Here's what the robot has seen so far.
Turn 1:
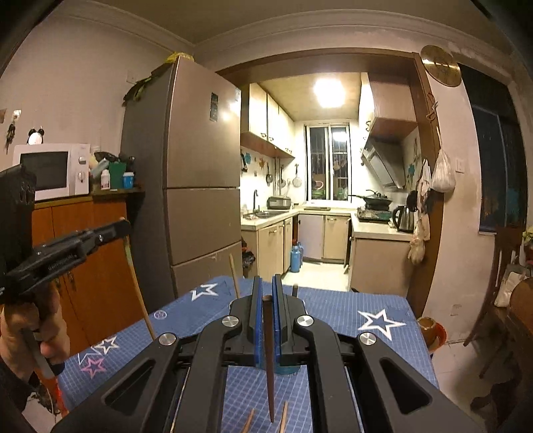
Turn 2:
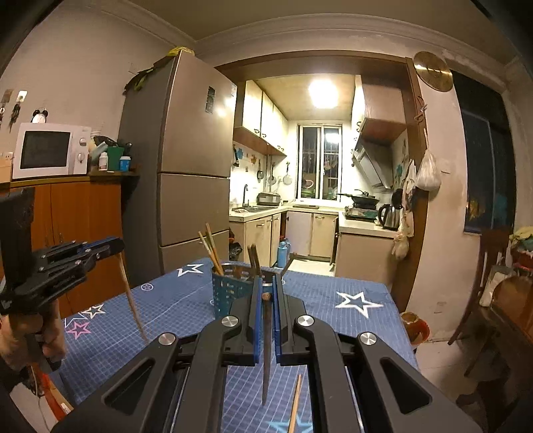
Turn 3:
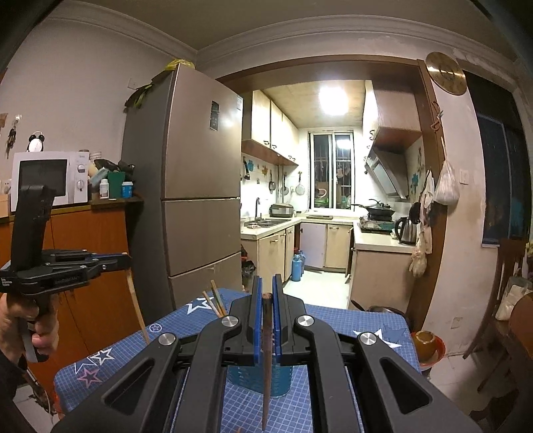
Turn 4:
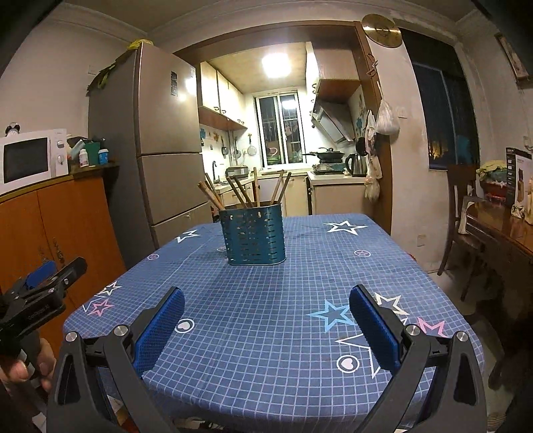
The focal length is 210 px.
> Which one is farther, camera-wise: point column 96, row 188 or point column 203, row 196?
Point column 203, row 196.
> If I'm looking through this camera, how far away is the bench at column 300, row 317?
29.5 cm.
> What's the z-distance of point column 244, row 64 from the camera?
201.3 cm.
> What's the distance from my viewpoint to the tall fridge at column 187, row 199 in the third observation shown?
90.7 cm.
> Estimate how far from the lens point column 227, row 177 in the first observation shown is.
116.6 cm.
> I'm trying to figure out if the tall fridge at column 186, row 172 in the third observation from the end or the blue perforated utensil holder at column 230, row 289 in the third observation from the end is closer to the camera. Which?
The blue perforated utensil holder.
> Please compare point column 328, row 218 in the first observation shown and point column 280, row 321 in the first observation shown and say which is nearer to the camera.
Point column 280, row 321 in the first observation shown.
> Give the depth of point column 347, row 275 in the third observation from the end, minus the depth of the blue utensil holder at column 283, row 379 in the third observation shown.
121.6 cm.
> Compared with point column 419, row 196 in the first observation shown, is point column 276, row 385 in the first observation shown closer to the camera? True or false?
True.
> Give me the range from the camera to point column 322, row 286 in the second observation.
65.9 cm.
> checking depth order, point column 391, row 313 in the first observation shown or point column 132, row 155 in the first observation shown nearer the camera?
Point column 391, row 313 in the first observation shown.
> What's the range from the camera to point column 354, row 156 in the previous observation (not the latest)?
307.8 cm.
